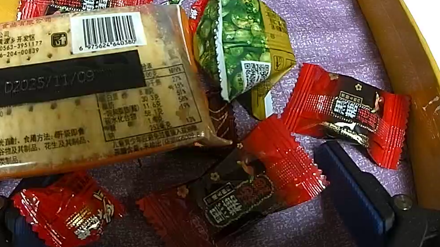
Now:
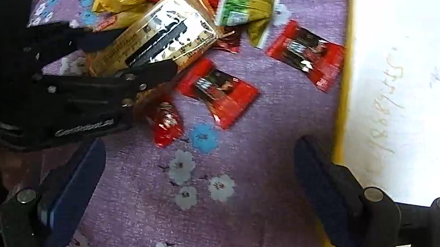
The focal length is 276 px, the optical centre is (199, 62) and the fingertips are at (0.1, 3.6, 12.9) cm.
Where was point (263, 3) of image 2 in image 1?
[285, 38]
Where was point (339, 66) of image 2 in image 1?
[402, 125]
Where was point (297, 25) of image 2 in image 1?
[326, 71]
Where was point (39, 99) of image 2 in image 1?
out of view
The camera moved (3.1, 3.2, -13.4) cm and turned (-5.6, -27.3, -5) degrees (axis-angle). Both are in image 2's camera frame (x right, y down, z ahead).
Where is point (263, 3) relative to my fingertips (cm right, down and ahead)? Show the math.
Same point in image 1: (285, 38)
Lens distortion: small
Without the rotation = (285, 38) rotated by (5.6, 27.3, 5) degrees = (479, 14)
Shift in x = 479 - 263 = 216 px
Pixels from centre = 479 - 199 = 280 px
Depth = (focal length * move right - pixels from centre * move ahead) / shift = (276 * 3.1 - 280 * (-13.4)) / 216 = (855.6 - (-3752)) / 216 = 4607.6 / 216 = 21.3 cm
Right of the camera ~ 5.1 cm
Down from the camera ~ -4.7 cm
Offset = (right, down, depth) - fingertips = (5.1, -4.7, 21.3) - (0.1, 3.6, 12.9) = (5.0, -8.3, 8.4) cm
If I closed now, would that point be between the fingertips? no
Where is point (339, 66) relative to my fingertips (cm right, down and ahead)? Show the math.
Same point in image 1: (402, 125)
Lens distortion: too large to triangulate
Depth ~ 18.4 cm
Right of the camera ~ 10.2 cm
Down from the camera ~ 0.3 cm
Offset = (right, down, depth) - fingertips = (10.2, 0.3, 18.4) - (0.1, 3.6, 12.9) = (10.1, -3.3, 5.5) cm
If I closed now, would that point be between the fingertips? no
